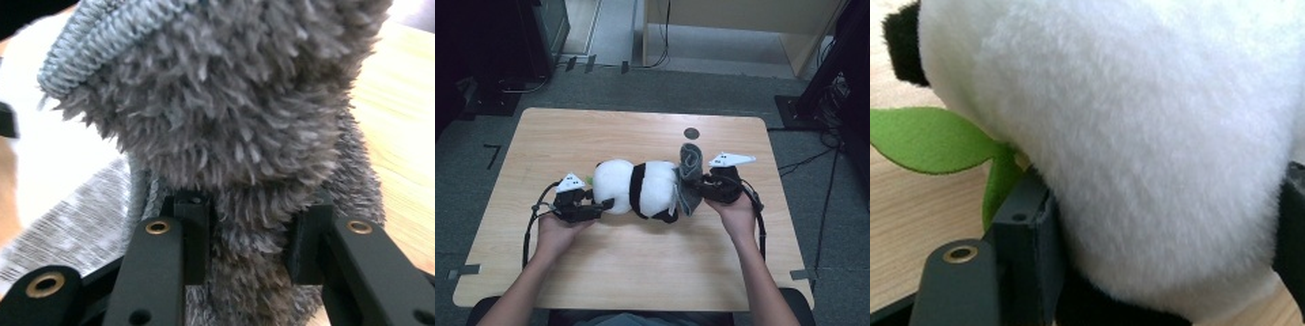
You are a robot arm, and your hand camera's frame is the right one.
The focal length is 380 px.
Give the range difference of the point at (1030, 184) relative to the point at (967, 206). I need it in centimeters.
-7.2 cm
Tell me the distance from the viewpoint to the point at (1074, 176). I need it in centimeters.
7.9 cm
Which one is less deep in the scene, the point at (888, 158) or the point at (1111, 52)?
The point at (1111, 52)
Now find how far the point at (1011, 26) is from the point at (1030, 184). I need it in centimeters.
3.3 cm
